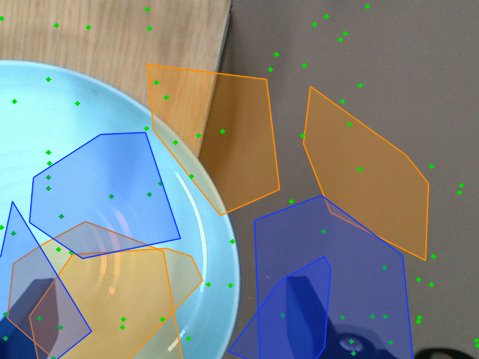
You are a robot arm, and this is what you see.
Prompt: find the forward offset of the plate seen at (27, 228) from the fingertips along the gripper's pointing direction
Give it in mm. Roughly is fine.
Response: 28

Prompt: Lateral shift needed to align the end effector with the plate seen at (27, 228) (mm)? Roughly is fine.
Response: left: 64

